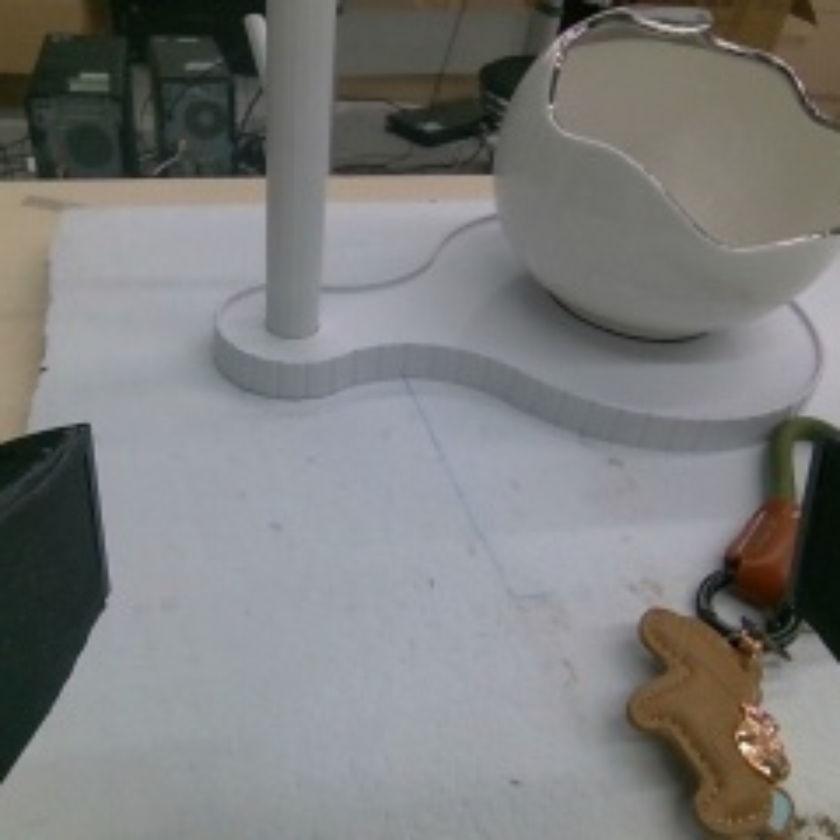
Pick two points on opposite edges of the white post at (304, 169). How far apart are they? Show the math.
True span ≈ 1.8 cm
Opposite edges: (271, 169), (327, 169)
Apparent span = 327 − 271 = 56 px
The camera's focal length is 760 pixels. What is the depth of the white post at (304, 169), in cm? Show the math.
Depth = focal length × true span ÷ apparent span = 760 × 1.8 ÷ 56 = 24.4 cm
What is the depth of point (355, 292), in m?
0.316
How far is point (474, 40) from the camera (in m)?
1.956
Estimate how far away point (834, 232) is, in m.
0.259
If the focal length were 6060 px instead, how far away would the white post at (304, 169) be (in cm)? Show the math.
Depth = focal length × true span ÷ apparent span = 6060 × 1.8 ÷ 56 = 194.8 cm
